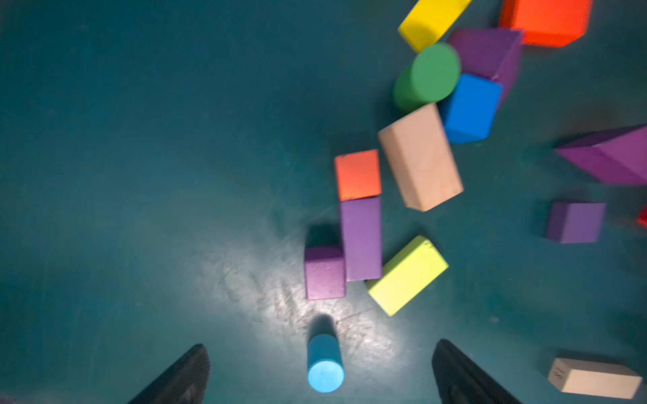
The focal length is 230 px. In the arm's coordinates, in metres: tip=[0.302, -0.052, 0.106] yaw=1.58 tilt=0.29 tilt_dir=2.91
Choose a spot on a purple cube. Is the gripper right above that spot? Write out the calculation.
Purple cube: at (324, 273)
Spot straight below the gripper: (312, 275)
Error right in the picture ≈ 0.009 m
Error up in the picture ≈ 0.002 m
Picture right, in the arm's axes = (cos(yaw), sin(yaw)) = (cos(1.58), sin(1.58)) = (-0.009, 1.000)
Picture up, in the arm's axes = (-sin(yaw), cos(yaw)) = (-1.000, -0.009)
Move = error right × picture right + error up × picture up = 0.009 × (-0.009, 1.000) + 0.002 × (-1.000, -0.009) = (-0.002, 0.009) m
Target = tip + move = (0.302, -0.052) + (-0.002, 0.009) = (0.300, -0.043) m
Distance to move = √((-0.002)² + 0.009²) = 0.009 m
Lined up (within 0.02 m)? 0.009 < 0.02, so yes
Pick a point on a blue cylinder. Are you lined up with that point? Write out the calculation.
Blue cylinder: at (323, 363)
Spot straight below the gripper: (312, 275)
Error right in the picture ≈ 0.008 m
Error up in the picture ≈ -0.067 m
Picture right, in the arm's axes = (cos(yaw), sin(yaw)) = (cos(1.58), sin(1.58)) = (-0.009, 1.000)
Picture up, in the arm's axes = (-sin(yaw), cos(yaw)) = (-1.000, -0.009)
Move = error right × picture right + error up × picture up = 0.008 × (-0.009, 1.000) + (-0.067) × (-1.000, -0.009) = (0.067, 0.009) m
Target = tip + move = (0.302, -0.052) + (0.067, 0.009) = (0.369, -0.043) m
Distance to move = √(0.067² + 0.009²) = 0.068 m
Lined up (within 0.02 m)? 0.068 ≥ 0.02, so no
